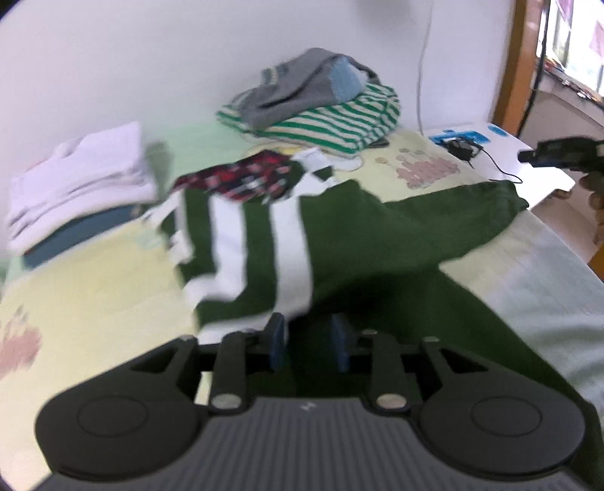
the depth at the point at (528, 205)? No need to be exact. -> 34 centimeters
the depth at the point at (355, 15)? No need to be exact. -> 48 centimeters
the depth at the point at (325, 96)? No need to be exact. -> 42 centimeters
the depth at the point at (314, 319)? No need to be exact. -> 20 centimeters
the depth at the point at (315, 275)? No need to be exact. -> 22 centimeters
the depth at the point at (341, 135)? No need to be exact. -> 41 centimeters
